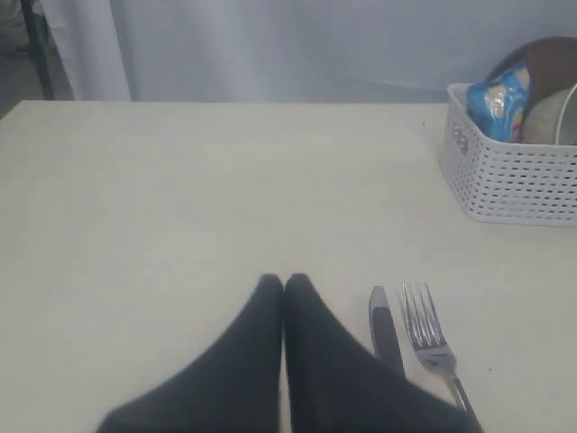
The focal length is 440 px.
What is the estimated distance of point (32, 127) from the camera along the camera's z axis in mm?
590

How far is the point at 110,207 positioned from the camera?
44.9 cm

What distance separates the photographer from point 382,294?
35.5 centimetres

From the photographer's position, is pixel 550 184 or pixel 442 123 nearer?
pixel 550 184

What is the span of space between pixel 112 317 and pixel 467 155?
35.1 centimetres

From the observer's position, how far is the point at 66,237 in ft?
1.35

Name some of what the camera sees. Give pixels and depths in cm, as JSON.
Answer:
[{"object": "grey curtain", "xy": [315, 44], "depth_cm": 74.7}, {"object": "knife", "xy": [386, 330], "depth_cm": 31.5}]

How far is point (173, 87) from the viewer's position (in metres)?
0.80

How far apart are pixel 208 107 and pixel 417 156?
0.31 meters

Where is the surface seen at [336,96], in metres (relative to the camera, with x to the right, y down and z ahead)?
(0.091, -0.182, 0.805)

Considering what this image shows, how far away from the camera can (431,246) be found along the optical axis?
0.41 metres

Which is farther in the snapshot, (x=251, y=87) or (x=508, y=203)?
(x=251, y=87)

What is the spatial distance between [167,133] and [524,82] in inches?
16.41

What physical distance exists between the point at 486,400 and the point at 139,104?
57.8 cm

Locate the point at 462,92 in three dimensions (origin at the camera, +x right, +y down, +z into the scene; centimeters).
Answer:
(20.3, -12.1, 51.8)

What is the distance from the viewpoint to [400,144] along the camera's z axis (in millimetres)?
580

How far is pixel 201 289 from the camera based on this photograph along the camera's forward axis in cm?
36.1

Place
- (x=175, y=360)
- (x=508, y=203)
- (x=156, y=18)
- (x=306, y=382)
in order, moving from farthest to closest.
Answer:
(x=156, y=18) > (x=508, y=203) > (x=175, y=360) > (x=306, y=382)
